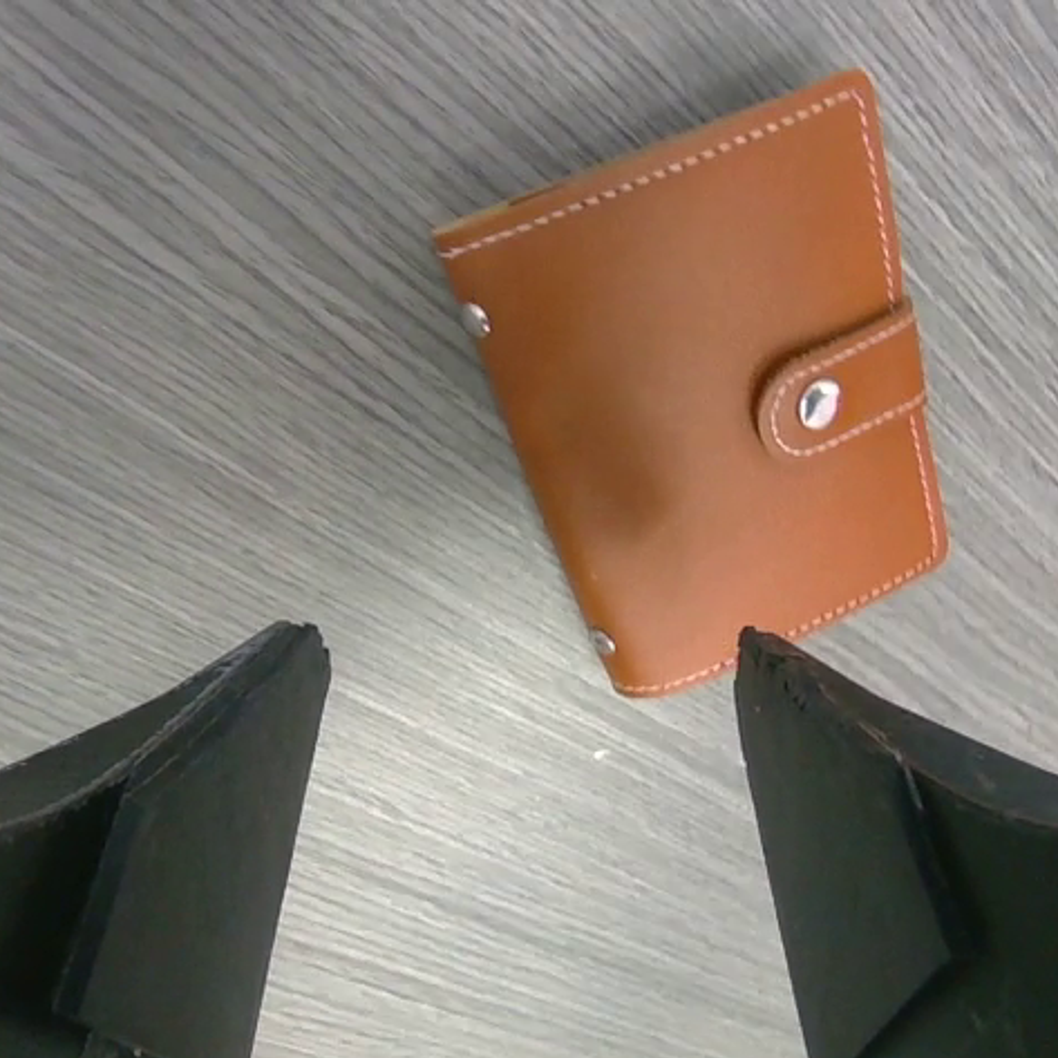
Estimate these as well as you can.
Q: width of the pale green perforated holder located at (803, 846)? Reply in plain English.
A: I'd need a view that shows the pale green perforated holder, and this one doesn't.
